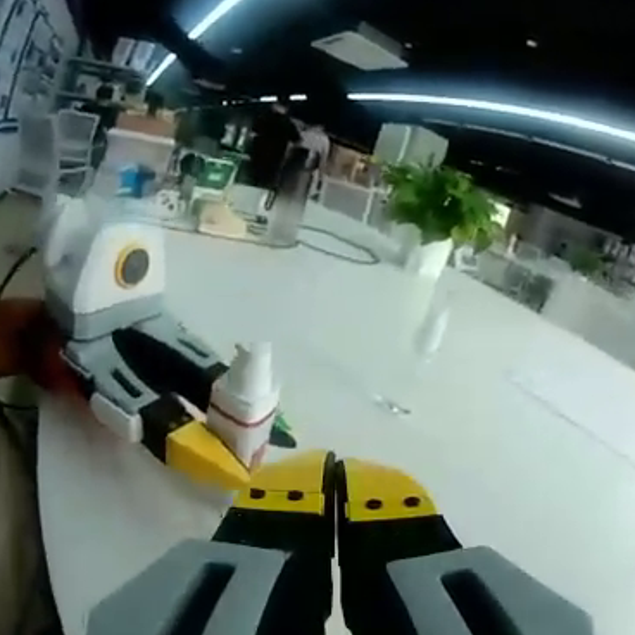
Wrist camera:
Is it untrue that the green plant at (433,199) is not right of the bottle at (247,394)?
Yes.
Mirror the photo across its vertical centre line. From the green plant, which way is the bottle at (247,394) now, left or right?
Right.
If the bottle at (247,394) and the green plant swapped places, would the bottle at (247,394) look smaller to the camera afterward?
Yes.
